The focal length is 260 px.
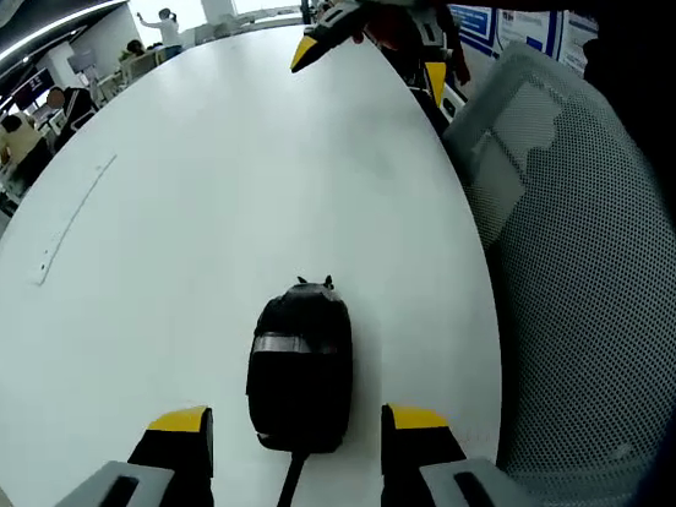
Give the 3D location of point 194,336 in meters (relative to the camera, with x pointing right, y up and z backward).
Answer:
(-0.116, -0.065, -0.179)

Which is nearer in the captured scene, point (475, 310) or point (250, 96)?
point (475, 310)

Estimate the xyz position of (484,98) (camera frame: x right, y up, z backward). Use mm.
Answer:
(187, 197, -245)

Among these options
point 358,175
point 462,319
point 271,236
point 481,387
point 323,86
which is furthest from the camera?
point 323,86

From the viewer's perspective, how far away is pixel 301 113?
0.351 metres

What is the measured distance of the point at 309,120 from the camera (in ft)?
1.101

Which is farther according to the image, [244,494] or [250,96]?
[250,96]

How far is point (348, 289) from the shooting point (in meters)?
0.198

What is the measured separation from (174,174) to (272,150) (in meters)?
0.142

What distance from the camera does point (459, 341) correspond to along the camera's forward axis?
0.573 feet

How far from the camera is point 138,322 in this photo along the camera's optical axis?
183 millimetres

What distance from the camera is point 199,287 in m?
0.202

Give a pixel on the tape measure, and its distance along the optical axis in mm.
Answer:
(299,369), 94 mm

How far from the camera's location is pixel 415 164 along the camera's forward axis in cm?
27.6

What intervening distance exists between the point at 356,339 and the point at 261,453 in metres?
0.109

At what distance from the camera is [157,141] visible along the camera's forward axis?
0.363 m

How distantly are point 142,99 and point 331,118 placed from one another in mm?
766

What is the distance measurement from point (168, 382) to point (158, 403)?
2.2cm
